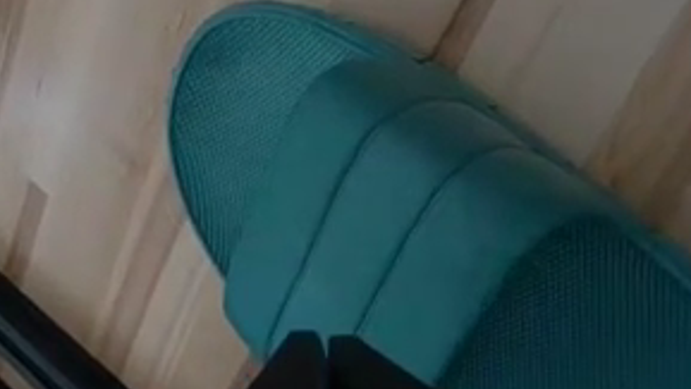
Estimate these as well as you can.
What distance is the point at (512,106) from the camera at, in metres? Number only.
0.229
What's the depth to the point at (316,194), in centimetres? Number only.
20.1
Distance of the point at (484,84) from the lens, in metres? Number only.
0.233
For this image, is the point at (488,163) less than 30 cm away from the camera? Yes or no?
Yes.
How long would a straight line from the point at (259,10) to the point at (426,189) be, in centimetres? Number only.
8.7
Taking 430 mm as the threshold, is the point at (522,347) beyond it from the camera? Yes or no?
No.
